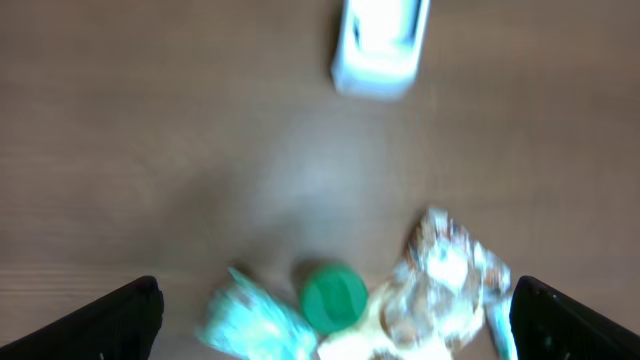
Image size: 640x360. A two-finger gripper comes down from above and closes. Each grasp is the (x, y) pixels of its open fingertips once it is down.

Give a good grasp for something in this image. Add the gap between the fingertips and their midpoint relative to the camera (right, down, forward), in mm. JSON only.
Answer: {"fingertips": [[296, 321], [359, 266]], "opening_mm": 86, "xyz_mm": [7, 117, 339]}

